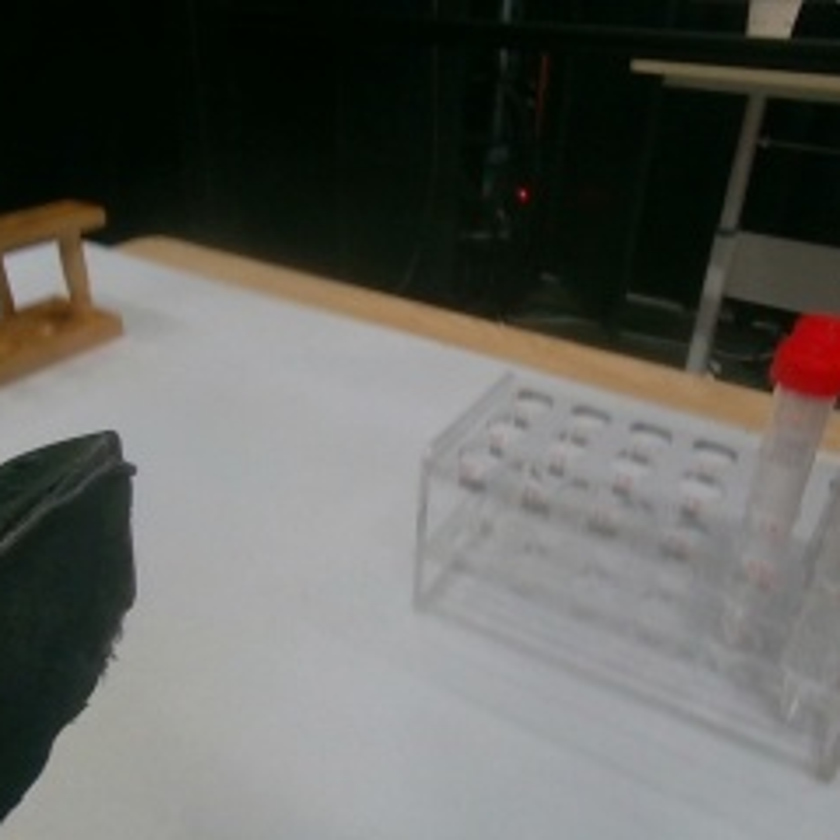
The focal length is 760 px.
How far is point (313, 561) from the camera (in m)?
0.325
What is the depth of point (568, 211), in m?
2.087
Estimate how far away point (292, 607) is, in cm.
30.2
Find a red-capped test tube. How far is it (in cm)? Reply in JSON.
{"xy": [817, 358], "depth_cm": 22.1}
